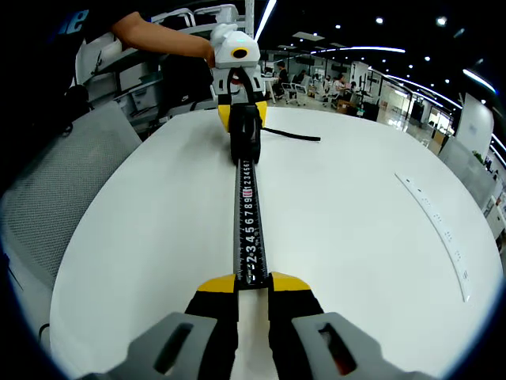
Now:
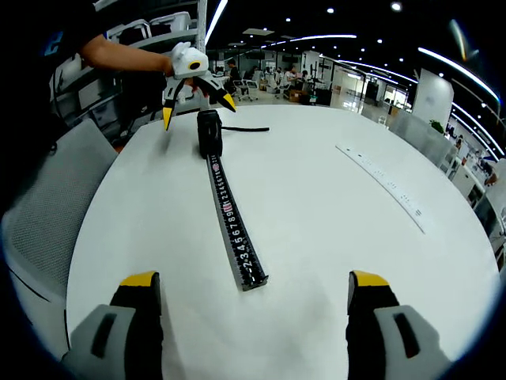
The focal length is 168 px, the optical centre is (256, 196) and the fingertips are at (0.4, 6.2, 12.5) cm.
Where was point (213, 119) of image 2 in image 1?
[251, 114]
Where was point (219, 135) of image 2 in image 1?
[257, 136]
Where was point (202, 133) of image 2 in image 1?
[234, 128]
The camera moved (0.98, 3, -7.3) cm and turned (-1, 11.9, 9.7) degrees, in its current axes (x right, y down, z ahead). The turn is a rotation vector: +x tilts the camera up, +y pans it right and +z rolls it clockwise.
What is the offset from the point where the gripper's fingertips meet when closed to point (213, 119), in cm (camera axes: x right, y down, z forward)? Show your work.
Same point in image 1: (251, 114)
Lens distortion: too large to triangulate
Depth ≈ 27.8 cm
Right of the camera ≈ -7.8 cm
Down from the camera ≈ -14.1 cm
From the fingertips = (right, down, depth) − fingertips = (-7.8, -14.1, 27.8) − (0.4, 6.2, 12.5) = (-8.2, -20.3, 15.3) cm
Is that point where the fingertips would close? no
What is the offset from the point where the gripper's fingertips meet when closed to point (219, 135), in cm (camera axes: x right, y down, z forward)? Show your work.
Same point in image 1: (257, 136)
Lens distortion: small
Corrected for the turn = (257, 136) rotated by (1, -11.9, -9.7) degrees = (211, 135)
Parallax in x = 211 − 219 = -8 px, too small to triangulate
Depth ≈ 29.2 cm
Right of the camera ≈ -6.8 cm
Down from the camera ≈ -11.2 cm
From the fingertips = (right, down, depth) − fingertips = (-6.8, -11.2, 29.2) − (0.4, 6.2, 12.5) = (-7.2, -17.4, 16.7) cm
Is that point where the fingertips would close? no
